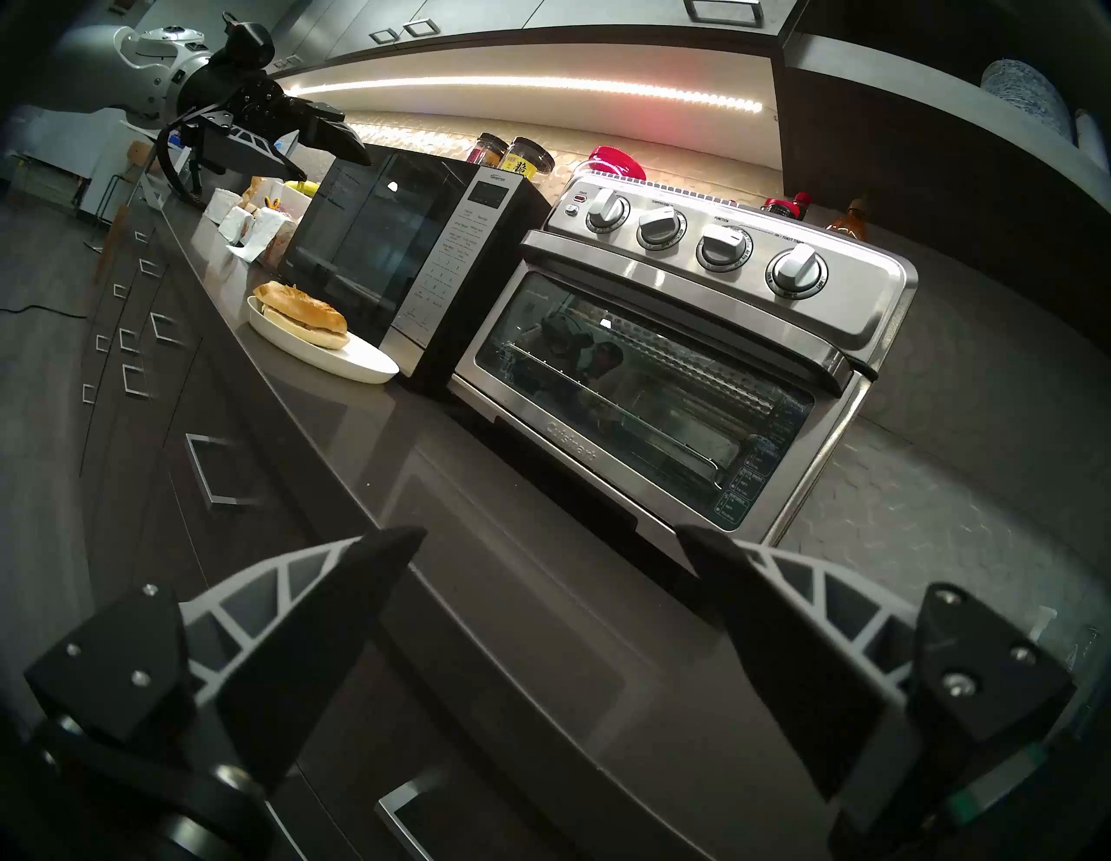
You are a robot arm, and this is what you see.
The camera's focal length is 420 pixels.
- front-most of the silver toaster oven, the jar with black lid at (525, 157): The silver toaster oven.
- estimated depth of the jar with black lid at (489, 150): 84.5cm.
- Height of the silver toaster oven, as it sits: 32.6cm.
